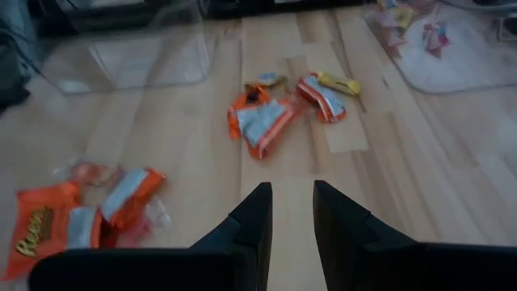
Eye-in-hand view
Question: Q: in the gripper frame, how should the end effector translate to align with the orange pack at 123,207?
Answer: 5.3 inches to the left / 3.1 inches down

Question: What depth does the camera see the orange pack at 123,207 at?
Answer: 9.2 inches

